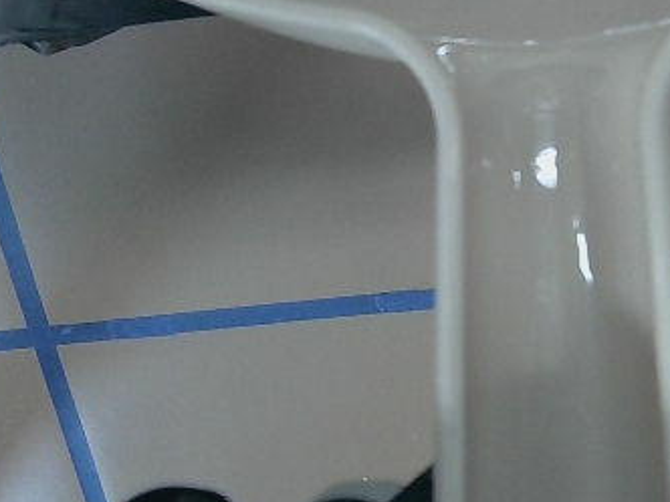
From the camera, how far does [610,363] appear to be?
134 millimetres

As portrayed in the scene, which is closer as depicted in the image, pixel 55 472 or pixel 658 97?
pixel 658 97

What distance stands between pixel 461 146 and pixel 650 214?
0.030 m

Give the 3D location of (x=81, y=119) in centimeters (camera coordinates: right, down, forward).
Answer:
(-10.8, -5.7, 42.6)

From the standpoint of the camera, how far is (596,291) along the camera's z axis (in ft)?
0.452

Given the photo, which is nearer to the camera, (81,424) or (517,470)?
(517,470)

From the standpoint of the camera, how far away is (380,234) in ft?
1.415

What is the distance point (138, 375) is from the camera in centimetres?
48.1

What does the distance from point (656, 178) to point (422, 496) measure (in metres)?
0.055

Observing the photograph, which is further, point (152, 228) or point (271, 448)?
point (271, 448)

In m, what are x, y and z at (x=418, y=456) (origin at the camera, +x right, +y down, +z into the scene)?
(0.042, 0.104, 0.479)

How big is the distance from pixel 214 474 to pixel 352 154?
0.622 feet

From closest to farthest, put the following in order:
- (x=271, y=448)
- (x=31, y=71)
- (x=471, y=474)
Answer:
(x=471, y=474) < (x=31, y=71) < (x=271, y=448)

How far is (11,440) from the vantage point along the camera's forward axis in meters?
0.504

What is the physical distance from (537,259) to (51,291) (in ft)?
1.195

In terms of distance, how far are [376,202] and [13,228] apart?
16.6cm

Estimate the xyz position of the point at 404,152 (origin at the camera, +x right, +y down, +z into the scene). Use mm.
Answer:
(30, -43, 413)

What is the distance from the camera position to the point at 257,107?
0.413 metres

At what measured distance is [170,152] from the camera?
0.428 metres

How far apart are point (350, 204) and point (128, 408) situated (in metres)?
0.159

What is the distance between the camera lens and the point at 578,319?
5.40 inches

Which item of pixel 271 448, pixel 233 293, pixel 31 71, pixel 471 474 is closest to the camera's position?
pixel 471 474

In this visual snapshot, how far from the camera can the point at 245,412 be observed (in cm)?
48.2
